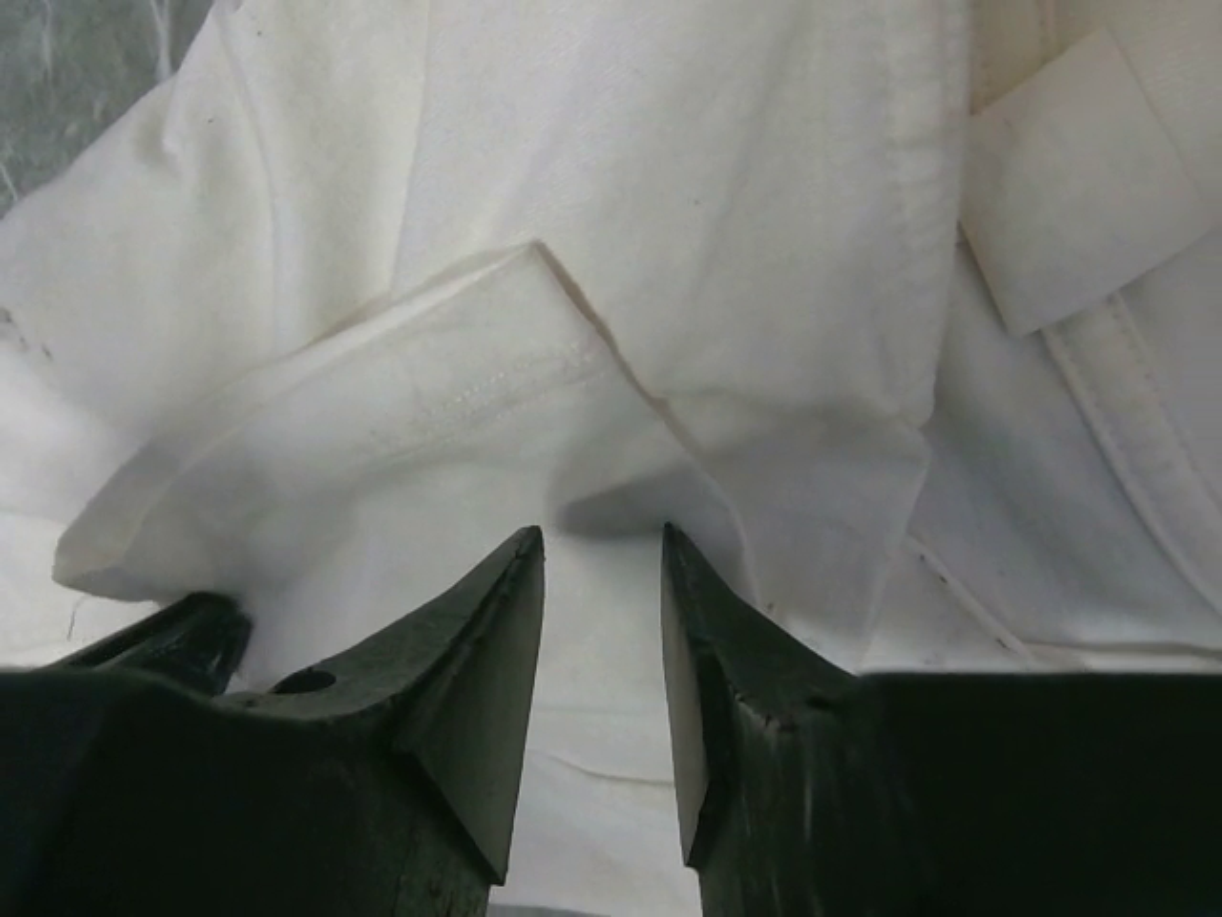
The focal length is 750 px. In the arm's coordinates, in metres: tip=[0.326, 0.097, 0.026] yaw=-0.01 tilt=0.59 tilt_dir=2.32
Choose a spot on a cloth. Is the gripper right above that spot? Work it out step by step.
Cloth: at (422, 277)
Spot straight below the gripper: (609, 536)
Offset right in the image ≈ -0.032 m
Offset up in the image ≈ 0.052 m
Image right, in the arm's axes = (cos(yaw), sin(yaw)) = (cos(-0.01), sin(-0.01)) = (1.000, -0.010)
Image up, in the arm's axes = (-sin(yaw), cos(yaw)) = (0.010, 1.000)
Move = offset right · image right + offset up · image up = -0.032 · (1.000, -0.010) + 0.052 · (0.010, 1.000) = (-0.031, 0.052) m
Goal = tip + move = (0.326, 0.097) + (-0.031, 0.052) = (0.295, 0.149) m
Length of the move = √((-0.031)² + 0.052²) = 0.061 m
Lined up (within 0.02 m)? 0.061 ≥ 0.02, so no
